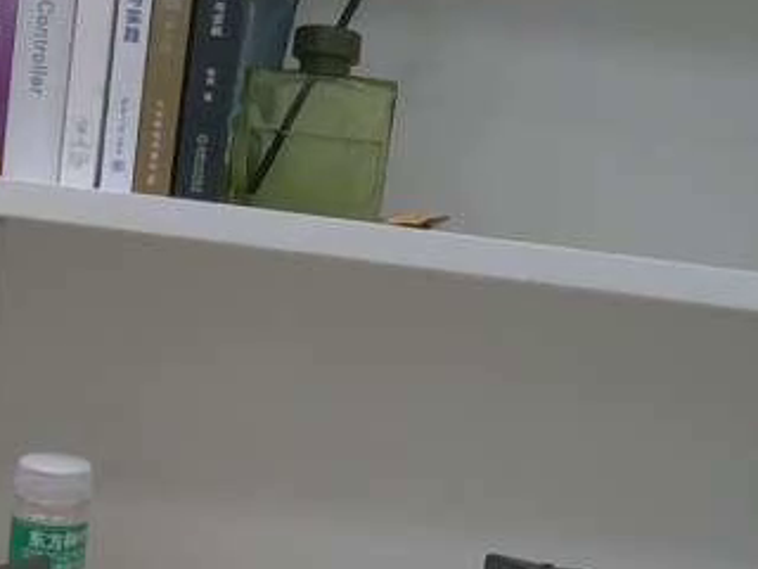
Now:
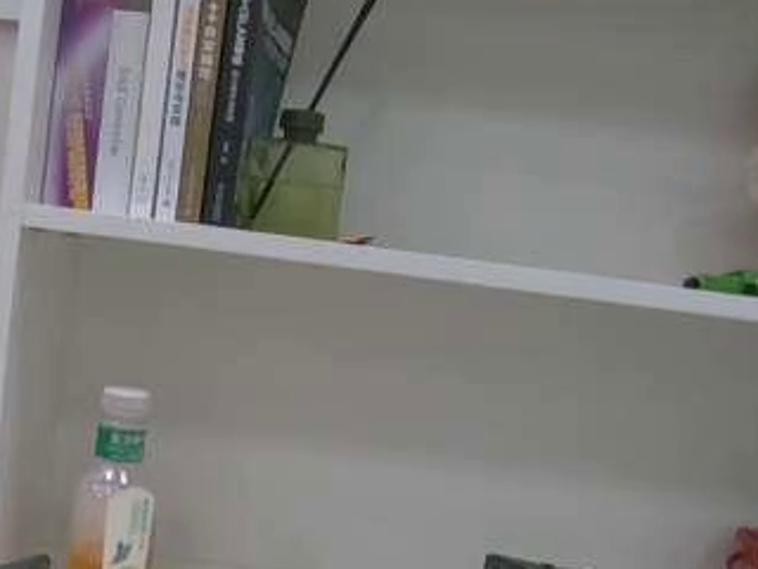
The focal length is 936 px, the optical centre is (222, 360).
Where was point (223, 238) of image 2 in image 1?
[206, 219]
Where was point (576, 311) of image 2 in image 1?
[712, 327]
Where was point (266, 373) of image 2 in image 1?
[273, 414]
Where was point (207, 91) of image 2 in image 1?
out of view
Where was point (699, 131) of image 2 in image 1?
out of view
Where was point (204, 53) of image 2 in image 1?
out of view
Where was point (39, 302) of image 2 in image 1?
out of view
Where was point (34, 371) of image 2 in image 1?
out of view
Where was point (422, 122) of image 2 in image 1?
[495, 57]
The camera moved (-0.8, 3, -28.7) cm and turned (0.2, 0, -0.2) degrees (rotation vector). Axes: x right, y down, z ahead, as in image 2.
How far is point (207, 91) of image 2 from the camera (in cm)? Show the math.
In image 1: out of view, so can't triangulate
Estimated depth ≈ 77.4 cm
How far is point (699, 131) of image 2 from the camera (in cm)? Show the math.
In image 1: out of view, so can't triangulate
Estimated depth ≈ 94.6 cm
